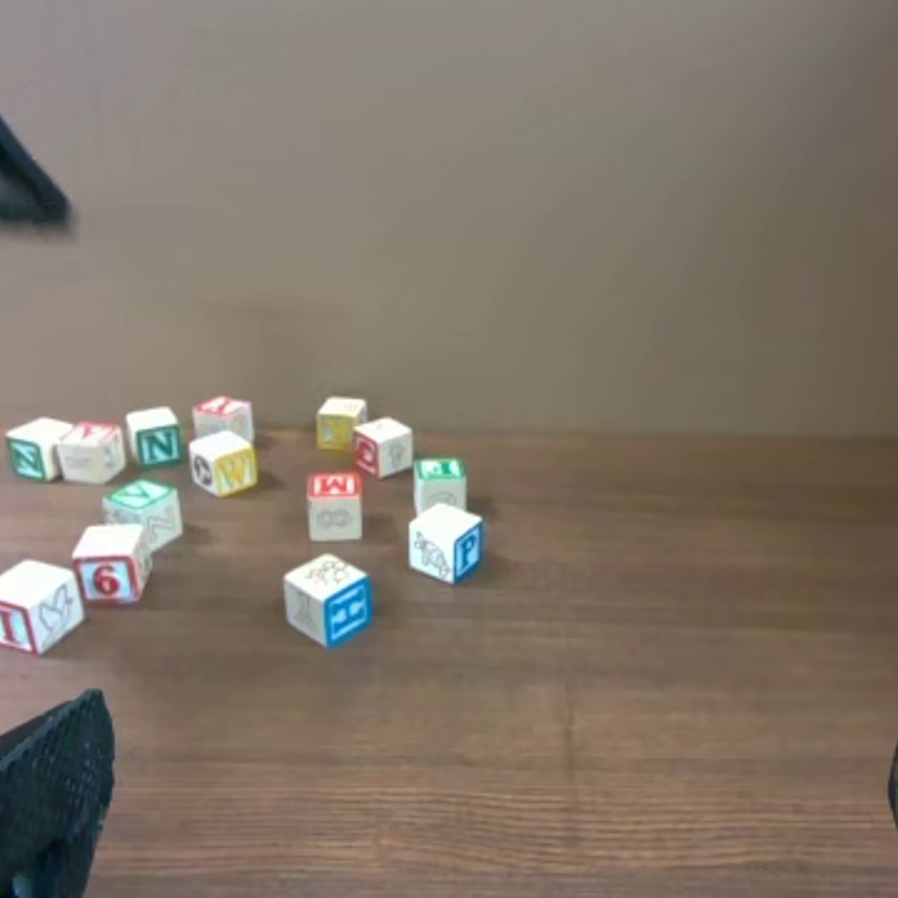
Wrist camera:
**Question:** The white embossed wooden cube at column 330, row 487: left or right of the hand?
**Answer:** left

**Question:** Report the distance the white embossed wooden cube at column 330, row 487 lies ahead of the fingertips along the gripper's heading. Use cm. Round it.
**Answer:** 36 cm

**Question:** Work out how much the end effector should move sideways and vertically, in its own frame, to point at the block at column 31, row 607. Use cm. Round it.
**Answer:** left 22 cm, then down 15 cm

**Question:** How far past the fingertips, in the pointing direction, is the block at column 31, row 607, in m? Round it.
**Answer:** 0.23 m

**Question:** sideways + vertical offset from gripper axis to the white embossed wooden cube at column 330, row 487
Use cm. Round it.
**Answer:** left 11 cm, then down 15 cm

